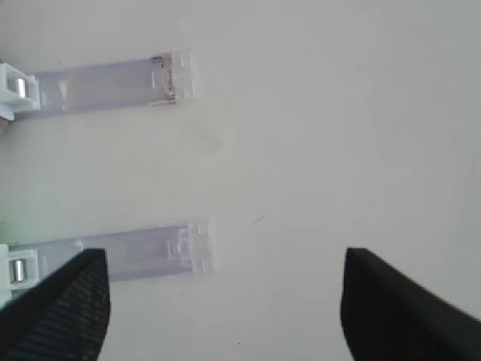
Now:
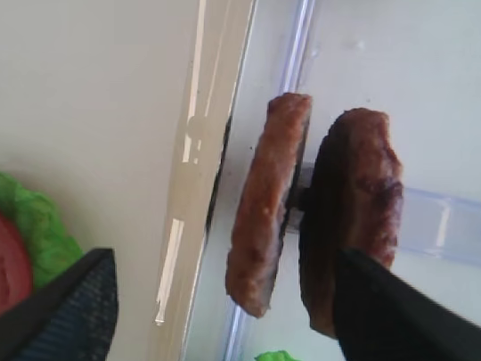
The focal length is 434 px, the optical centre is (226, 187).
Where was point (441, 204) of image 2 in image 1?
[87, 74]
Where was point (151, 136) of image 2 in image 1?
out of view
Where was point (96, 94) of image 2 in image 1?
out of view
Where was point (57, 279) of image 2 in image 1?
on the gripper
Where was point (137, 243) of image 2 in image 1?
out of view
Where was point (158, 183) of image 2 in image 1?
out of view
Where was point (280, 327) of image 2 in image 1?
[6, 195]
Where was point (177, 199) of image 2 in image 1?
out of view
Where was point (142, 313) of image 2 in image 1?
out of view
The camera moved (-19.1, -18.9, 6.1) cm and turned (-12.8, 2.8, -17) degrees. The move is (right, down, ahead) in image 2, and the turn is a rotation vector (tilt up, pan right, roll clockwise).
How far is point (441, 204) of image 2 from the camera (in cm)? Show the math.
In image 1: (87, 74)
Lens distortion: small
Without the rotation = (87, 74) rotated by (12.8, -2.8, 17) degrees = (107, -85)
Parallax in x = 107 - 441 = -334 px
Pixels from centre = 107 - 226 = -119 px
Depth = (focal length * move right - pixels from centre * move ahead) / parallax = (434 * (-19.1) - (-119) * 6.1) / (-334) = (-8289.4 - (-725.9)) / (-334) = -7563.5 / (-334) = 22.6 cm
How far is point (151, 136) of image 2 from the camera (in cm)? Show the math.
In image 1: out of view, so can't triangulate
Depth ~ 22.5 cm
